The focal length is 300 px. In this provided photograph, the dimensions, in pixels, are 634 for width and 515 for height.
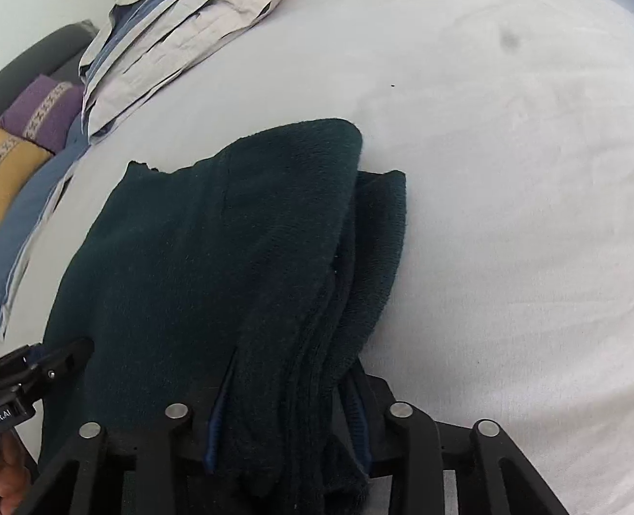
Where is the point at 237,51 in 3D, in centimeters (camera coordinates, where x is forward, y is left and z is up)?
(40.4, 12.3, 34.8)

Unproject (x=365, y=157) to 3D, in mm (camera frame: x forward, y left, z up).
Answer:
(158, -27, 55)

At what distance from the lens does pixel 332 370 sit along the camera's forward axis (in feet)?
0.320

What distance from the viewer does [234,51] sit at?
0.413 meters

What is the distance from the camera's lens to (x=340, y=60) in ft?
0.763

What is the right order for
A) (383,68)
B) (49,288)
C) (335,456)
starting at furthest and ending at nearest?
1. (49,288)
2. (383,68)
3. (335,456)

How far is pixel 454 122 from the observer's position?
0.472 ft

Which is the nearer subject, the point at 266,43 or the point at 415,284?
the point at 415,284

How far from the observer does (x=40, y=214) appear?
0.549 meters

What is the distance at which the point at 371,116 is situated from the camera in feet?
0.567

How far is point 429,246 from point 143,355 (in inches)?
5.54

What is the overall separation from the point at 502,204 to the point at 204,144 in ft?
0.789

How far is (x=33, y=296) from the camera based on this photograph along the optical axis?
1.057 ft

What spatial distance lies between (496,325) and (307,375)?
6.8cm

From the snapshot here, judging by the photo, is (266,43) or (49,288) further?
(266,43)

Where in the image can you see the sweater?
[211,255]

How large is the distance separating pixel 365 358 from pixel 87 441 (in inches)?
3.77

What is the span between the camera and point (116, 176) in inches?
13.24
